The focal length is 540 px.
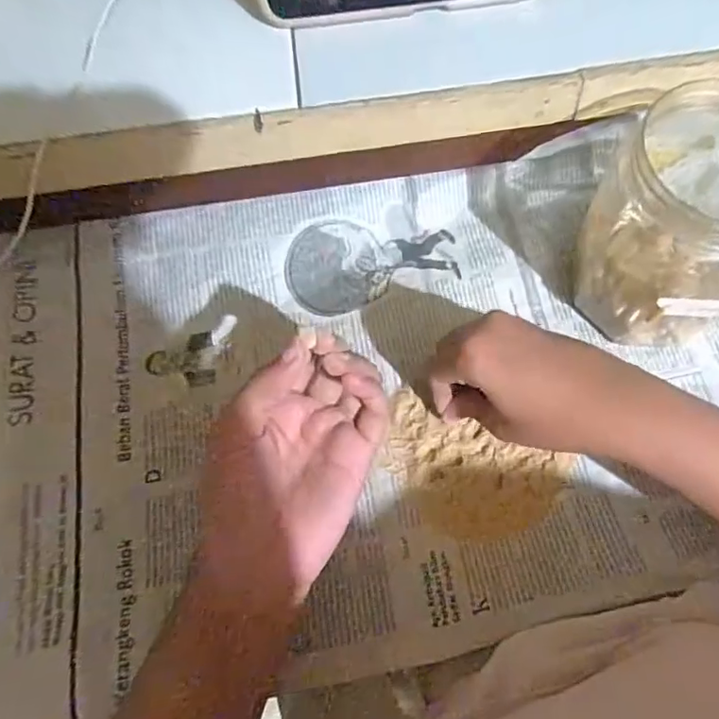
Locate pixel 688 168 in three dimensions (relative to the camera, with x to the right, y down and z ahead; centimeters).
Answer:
(21.1, -12.2, 31.3)

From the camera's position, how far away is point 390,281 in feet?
1.267

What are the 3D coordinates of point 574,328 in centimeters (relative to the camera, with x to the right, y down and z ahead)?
(15.3, -2.2, 35.7)

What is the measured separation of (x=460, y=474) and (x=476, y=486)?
12 millimetres

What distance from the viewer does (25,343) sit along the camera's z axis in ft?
1.266

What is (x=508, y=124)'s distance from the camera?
0.310 m

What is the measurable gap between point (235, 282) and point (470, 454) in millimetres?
201

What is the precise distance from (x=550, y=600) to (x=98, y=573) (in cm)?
25.5

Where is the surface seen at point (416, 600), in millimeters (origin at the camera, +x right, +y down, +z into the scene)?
(35, 136, 303)

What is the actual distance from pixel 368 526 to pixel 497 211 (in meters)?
0.245

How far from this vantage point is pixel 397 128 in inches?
12.08

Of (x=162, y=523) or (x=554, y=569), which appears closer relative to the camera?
(x=554, y=569)

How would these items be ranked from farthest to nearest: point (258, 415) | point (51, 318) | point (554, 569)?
point (51, 318) → point (554, 569) → point (258, 415)

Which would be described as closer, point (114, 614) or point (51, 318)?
point (114, 614)

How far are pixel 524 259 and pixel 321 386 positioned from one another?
0.186 metres

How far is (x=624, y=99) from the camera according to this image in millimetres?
296

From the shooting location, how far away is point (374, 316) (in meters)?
0.378

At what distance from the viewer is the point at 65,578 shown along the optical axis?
33.5cm

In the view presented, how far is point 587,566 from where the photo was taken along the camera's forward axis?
29.0cm

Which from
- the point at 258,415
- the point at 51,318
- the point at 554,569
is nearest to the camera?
the point at 258,415

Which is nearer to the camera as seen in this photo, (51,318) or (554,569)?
(554,569)

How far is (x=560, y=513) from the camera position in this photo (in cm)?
30.8

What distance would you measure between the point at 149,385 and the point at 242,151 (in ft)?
0.531
